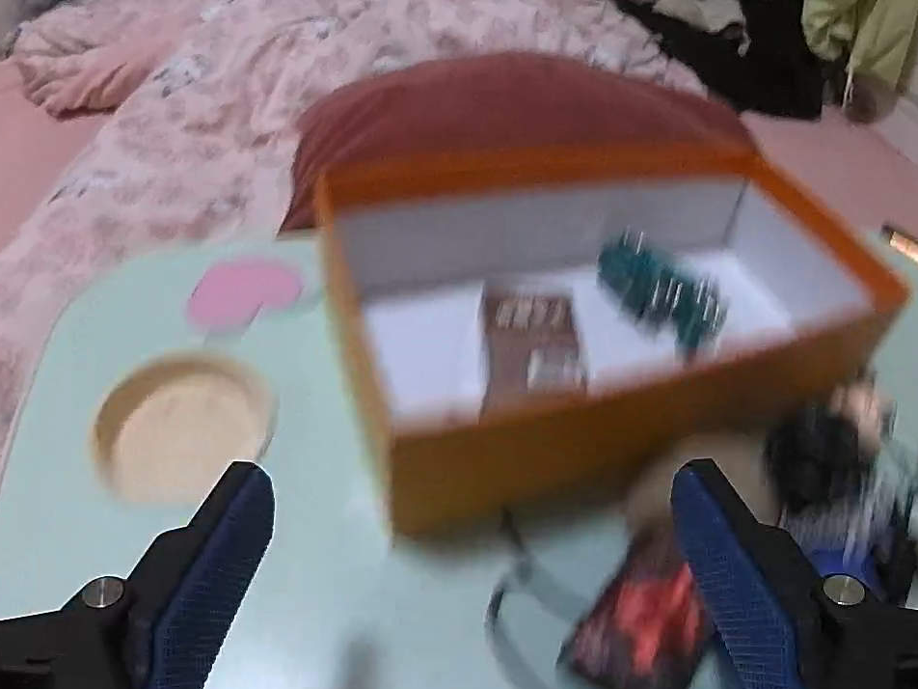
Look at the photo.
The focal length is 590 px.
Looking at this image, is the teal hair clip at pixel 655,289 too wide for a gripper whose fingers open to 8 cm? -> No
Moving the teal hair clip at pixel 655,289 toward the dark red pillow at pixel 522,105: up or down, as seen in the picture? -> Up
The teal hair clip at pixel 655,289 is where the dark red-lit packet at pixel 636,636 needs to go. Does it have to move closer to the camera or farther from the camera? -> Farther
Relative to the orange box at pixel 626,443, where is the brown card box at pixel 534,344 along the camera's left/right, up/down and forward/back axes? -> 3 cm to the left; 3 cm up; 5 cm forward
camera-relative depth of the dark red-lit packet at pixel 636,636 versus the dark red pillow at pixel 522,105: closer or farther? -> Closer
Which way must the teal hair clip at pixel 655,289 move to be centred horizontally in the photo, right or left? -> Left
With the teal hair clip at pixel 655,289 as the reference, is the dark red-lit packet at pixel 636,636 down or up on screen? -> Down
